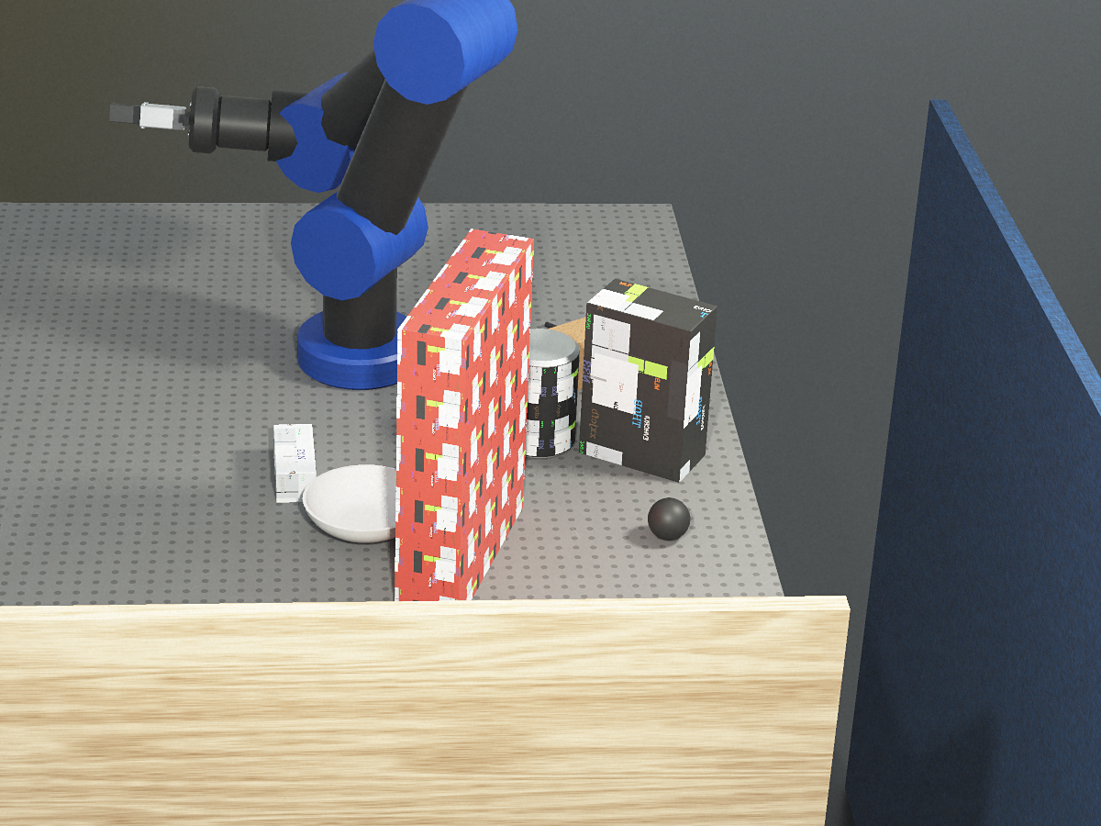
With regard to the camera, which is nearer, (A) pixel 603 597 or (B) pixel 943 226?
(A) pixel 603 597

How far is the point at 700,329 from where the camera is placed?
2384mm

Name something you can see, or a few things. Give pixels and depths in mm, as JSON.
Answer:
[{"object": "box", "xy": [462, 418], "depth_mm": 2119}]

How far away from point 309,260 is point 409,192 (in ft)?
0.424

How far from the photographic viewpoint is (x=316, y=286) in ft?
8.349

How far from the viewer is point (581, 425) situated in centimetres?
247.1

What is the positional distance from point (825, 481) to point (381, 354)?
174.2 centimetres

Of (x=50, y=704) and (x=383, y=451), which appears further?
(x=383, y=451)

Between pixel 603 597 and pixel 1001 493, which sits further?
pixel 1001 493

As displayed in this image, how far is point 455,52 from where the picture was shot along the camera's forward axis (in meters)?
2.345

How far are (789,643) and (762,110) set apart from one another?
3600 mm

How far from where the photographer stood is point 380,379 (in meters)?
2.574

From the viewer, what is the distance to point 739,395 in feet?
14.539

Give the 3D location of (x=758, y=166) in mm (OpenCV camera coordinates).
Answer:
(435, -516, 5286)

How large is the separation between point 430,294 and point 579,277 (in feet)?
2.246

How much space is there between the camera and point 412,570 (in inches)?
86.96

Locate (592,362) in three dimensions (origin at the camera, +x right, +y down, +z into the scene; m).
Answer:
(0.040, -0.049, 2.431)

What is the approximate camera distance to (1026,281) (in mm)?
2571
